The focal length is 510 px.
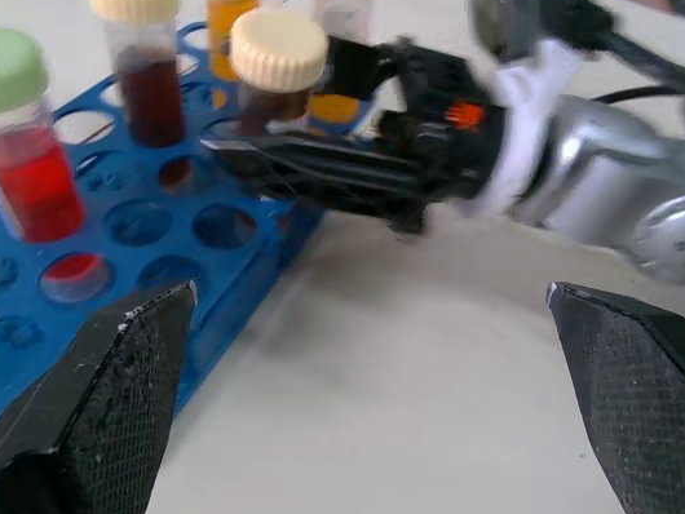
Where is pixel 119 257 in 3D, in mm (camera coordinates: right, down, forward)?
(-88, 0, 199)

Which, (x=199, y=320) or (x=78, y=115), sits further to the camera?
(x=78, y=115)

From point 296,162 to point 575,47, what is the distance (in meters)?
0.102

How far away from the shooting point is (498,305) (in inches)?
10.15

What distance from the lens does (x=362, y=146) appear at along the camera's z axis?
19.1cm

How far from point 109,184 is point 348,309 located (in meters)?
0.123

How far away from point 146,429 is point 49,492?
0.064 ft

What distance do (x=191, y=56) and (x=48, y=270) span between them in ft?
0.492

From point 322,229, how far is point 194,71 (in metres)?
0.111

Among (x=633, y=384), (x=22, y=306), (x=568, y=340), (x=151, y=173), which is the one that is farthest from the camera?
(x=151, y=173)

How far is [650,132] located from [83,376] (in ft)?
0.778

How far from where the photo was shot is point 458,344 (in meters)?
0.242

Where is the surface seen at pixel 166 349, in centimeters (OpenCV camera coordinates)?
(-2.9, 1.5, 8.4)

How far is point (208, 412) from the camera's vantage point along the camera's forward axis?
0.678ft

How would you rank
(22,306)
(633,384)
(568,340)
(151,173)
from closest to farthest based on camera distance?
(633,384)
(568,340)
(22,306)
(151,173)

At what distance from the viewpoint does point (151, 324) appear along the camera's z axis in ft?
0.257

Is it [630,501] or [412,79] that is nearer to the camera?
[630,501]

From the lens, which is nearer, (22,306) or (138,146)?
(22,306)

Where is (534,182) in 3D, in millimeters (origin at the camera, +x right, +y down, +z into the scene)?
(82, -32, 222)

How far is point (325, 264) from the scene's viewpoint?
26.4cm

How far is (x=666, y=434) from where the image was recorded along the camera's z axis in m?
0.068

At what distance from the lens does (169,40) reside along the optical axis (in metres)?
0.207

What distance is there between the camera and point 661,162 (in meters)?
0.214
